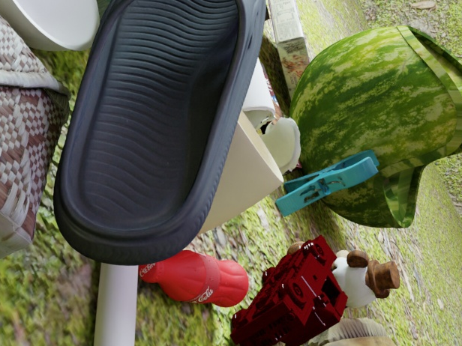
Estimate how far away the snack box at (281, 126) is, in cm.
82.3
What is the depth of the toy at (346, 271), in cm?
71.5
